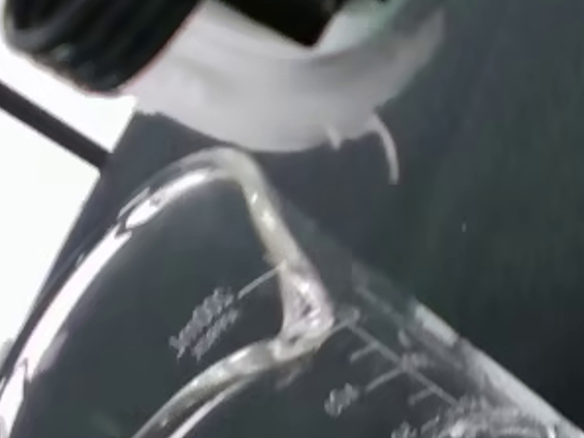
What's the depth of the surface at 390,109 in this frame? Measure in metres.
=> 0.386 metres.
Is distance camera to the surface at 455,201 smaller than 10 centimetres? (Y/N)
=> N.
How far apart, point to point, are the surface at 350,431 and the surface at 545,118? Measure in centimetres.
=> 15.5 centimetres.
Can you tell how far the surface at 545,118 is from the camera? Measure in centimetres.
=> 31.8 centimetres.
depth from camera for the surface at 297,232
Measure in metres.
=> 0.180 metres.
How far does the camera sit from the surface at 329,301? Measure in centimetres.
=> 16.9 centimetres.
